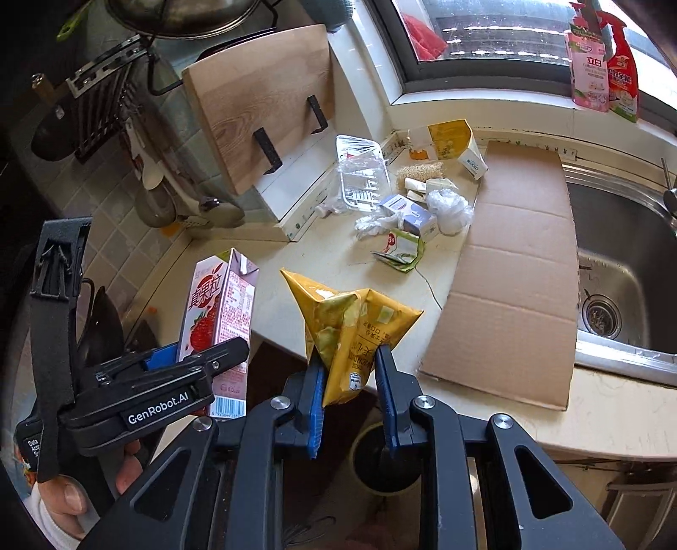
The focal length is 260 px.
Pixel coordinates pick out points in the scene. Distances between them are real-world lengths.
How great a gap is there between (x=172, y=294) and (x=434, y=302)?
0.732m

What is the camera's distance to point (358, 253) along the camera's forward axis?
0.450m

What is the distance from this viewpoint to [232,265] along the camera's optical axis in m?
0.231

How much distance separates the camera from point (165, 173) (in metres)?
0.465

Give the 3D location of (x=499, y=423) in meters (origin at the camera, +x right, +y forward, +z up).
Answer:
(0.045, 0.060, -0.040)

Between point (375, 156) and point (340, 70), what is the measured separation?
0.234 m

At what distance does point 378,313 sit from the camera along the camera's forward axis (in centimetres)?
11.5

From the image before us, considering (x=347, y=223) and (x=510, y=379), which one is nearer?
(x=510, y=379)

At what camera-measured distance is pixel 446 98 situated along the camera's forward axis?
1.567 ft

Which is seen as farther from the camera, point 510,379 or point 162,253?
point 162,253

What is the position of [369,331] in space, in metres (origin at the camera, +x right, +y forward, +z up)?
(0.011, 0.114, -0.019)

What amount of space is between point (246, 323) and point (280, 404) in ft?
0.545

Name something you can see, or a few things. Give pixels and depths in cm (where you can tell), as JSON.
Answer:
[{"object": "steel sink", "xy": [626, 270]}, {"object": "green sachet", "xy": [401, 249], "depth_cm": 40.3}, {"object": "clear plastic tray", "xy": [359, 172]}, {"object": "crumpled yellow snack bag", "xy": [347, 331], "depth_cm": 10.7}]

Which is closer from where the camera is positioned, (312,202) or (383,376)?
(383,376)

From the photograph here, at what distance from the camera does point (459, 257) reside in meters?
0.363

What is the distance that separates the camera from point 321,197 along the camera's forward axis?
580mm

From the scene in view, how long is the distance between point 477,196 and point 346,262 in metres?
0.269

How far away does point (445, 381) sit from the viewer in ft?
0.908
